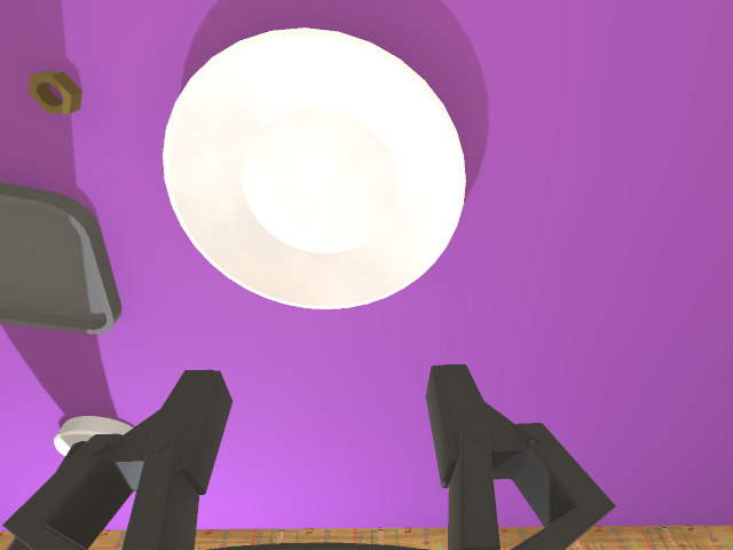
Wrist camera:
[request] In this image, is the tray at <54, 264> over 10 cm away from the camera?
[reply] yep
[request] Camera distance of the nut at <48, 97>? Roughly is fine.
[reply] 20 cm
[request] What is the depth value of pixel <625, 303>? Roughly is fine.
[reply] 31 cm
[request] With pixel <129, 158> as zero, what's the depth of pixel <299, 527>? Roughly is fine.
[reply] 44 cm
